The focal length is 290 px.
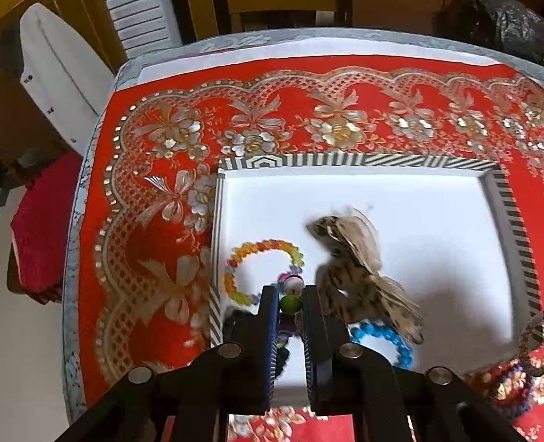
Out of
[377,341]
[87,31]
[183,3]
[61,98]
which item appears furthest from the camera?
[183,3]

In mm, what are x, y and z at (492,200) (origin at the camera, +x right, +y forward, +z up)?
(274, 286, 26)

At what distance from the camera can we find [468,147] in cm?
32.9

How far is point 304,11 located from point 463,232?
34.24 inches

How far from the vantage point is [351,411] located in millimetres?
64

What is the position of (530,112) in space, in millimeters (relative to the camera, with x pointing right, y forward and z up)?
(492, 362, 212)

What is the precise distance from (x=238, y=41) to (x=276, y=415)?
21.28 inches

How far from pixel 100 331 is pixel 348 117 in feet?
1.275

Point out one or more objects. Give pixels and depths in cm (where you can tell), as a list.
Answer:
- multicoloured bead bracelet [291,304]
- rainbow bracelet [265,247]
- leopard-print bow [358,266]: 23.9 cm
- white tray [339,161]: 29.1 cm

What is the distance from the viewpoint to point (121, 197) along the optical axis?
0.317m

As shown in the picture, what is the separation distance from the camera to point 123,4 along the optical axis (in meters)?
0.672

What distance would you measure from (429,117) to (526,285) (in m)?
0.263

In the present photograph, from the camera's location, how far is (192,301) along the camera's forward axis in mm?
266

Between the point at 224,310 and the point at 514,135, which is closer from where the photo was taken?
the point at 224,310

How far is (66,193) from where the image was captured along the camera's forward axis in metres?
0.721

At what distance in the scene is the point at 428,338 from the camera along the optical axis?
0.235m

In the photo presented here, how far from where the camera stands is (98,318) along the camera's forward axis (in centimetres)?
25.9

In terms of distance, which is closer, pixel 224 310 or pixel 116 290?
pixel 224 310
